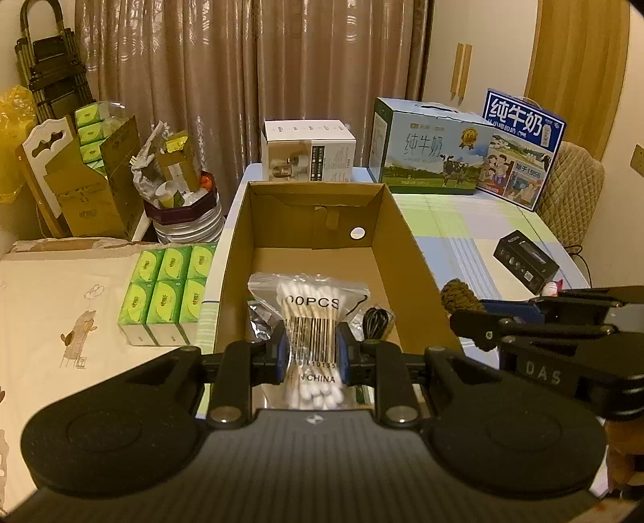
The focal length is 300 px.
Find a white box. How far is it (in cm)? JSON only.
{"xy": [307, 151], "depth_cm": 57.1}
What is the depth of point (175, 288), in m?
0.658
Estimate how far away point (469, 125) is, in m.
0.566
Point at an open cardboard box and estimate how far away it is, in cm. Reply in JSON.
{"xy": [392, 225], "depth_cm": 41.6}
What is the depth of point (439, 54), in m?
1.043
